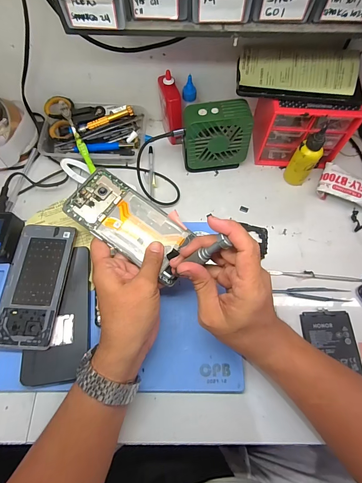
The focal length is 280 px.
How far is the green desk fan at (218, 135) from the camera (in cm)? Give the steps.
Edges: (218, 100), (217, 170)
True size parallel to the image plane ~ 10.7 cm
Size in the image = sqrt((218 - 217)**2 + (170 - 100)**2) = 70 px
Depth = focal length * true size / size in the image = 280 * 10.7 / 70 = 42.8 cm
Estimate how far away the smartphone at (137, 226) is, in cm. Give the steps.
Edges: (67, 199), (175, 278)
True size parallel to the image plane ~ 16.7 cm
Size in the image = sqrt((175 - 67)**2 + (278 - 199)**2) = 134 px
Depth = focal length * true size / size in the image = 280 * 16.7 / 134 = 34.9 cm
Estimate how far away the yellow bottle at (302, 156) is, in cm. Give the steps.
Edges: (326, 126), (286, 182)
True size parallel to the image plane ~ 10.3 cm
Size in the image = sqrt((326 - 286)**2 + (182 - 126)**2) = 69 px
Depth = focal length * true size / size in the image = 280 * 10.3 / 69 = 41.8 cm
